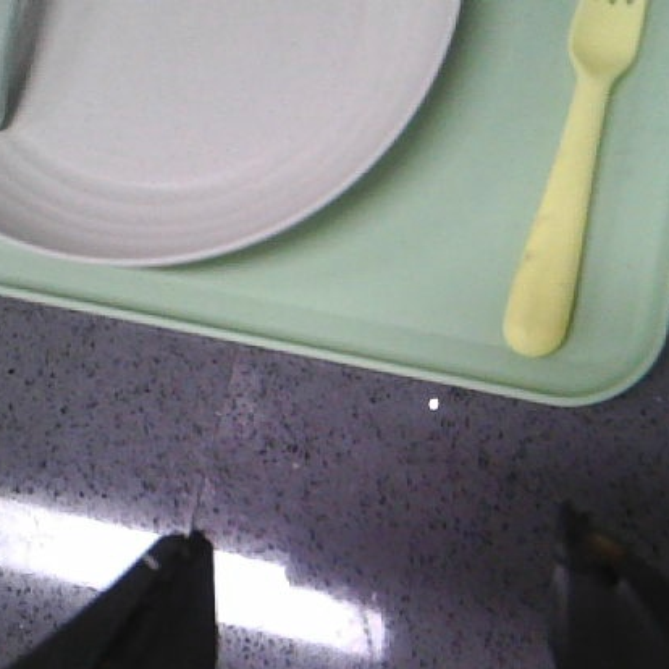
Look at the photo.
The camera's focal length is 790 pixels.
To centre the plate @ (180, 130) in the next shot, should the wrist yaw right or left? left
For someone being photographed and looking back at this camera, is the fork @ (606, 25) on their left or right? left
